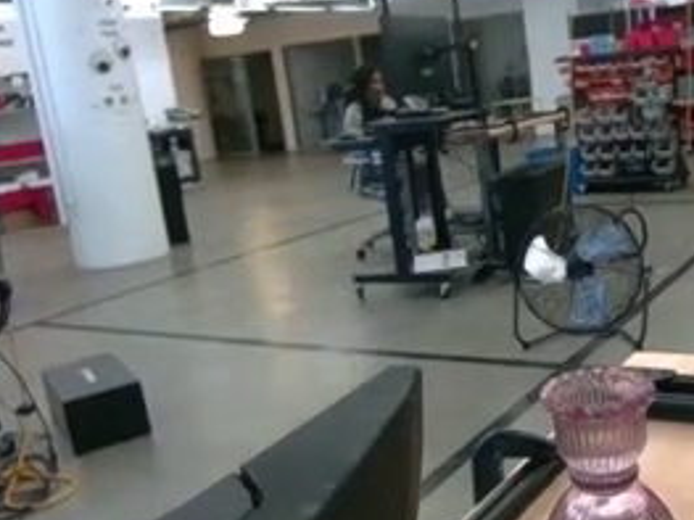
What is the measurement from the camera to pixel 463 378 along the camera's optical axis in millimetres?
2884

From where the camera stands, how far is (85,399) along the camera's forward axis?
3062mm

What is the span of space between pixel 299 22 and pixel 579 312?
2.89 m

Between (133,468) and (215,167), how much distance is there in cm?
326.1

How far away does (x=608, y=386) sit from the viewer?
0.28 metres

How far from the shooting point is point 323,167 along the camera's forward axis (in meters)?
5.52

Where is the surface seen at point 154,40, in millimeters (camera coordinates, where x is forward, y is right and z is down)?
(5335, -1104, -1299)

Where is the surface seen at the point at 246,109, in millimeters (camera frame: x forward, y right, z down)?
(5528, -594, -940)

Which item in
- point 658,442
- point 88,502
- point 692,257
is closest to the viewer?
point 658,442

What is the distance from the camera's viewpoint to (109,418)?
3.09m

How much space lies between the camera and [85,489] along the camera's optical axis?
2.74m

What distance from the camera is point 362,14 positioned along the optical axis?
202.75 inches

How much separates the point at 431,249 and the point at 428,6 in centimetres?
148.4

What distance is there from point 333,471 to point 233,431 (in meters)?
2.87

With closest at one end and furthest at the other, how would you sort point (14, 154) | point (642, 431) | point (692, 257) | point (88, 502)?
point (642, 431) < point (88, 502) < point (692, 257) < point (14, 154)

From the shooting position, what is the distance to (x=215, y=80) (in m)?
5.55

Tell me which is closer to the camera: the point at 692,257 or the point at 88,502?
the point at 88,502

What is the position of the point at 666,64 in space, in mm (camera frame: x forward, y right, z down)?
(4455, 1748, -1079)

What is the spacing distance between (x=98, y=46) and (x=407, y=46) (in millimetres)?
1657

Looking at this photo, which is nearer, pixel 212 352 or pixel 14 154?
pixel 212 352

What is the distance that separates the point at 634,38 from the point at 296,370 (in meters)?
2.70

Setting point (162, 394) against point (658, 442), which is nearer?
point (658, 442)

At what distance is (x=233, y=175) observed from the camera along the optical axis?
574.2 cm
